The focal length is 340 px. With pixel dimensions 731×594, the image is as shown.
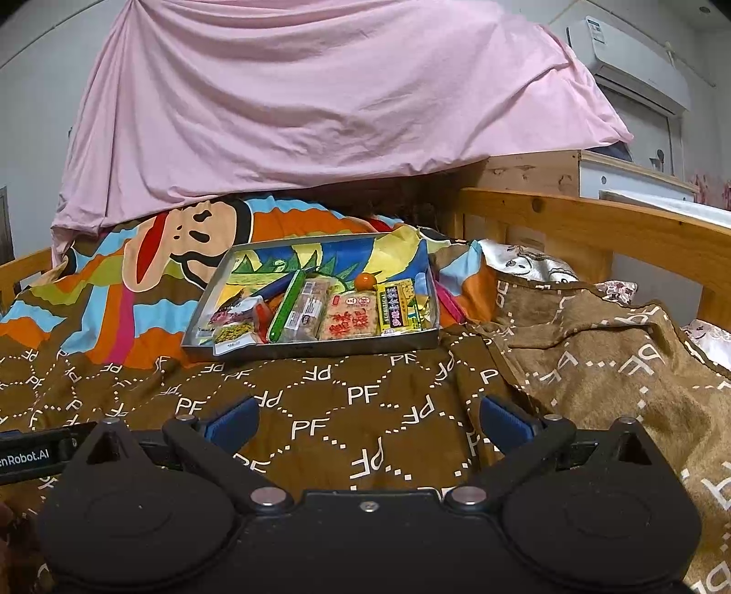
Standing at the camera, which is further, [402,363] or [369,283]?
[369,283]

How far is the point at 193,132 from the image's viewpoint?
0.721 metres

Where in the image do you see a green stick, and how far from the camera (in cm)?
(286, 306), 45.5 cm

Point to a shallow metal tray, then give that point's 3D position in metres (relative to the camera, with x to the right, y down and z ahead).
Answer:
(315, 348), at (-0.064, 0.041, 0.417)

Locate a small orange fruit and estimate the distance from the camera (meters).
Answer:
(366, 280), 0.503 meters

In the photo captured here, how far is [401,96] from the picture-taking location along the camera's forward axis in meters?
0.611

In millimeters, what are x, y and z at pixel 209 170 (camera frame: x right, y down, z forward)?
(-388, -354, 716)

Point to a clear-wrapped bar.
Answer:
(309, 311)

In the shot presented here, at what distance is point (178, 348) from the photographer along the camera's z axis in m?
0.451

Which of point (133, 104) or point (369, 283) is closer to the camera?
point (369, 283)

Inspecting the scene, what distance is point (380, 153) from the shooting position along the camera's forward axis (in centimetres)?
67.0

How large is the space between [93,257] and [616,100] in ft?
6.766

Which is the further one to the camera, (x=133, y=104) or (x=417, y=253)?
(x=133, y=104)

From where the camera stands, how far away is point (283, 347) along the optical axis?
42.2 centimetres

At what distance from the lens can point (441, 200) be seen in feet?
2.661

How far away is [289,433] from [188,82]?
0.963 meters

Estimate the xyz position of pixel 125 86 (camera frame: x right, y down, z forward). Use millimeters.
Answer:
(-783, -742, 700)

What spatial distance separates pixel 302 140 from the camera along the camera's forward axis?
674 millimetres

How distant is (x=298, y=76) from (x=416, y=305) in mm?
620

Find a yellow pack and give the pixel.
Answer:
[400,306]

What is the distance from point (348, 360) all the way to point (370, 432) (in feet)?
0.462

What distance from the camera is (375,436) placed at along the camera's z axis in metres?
0.266

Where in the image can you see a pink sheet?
(297,92)
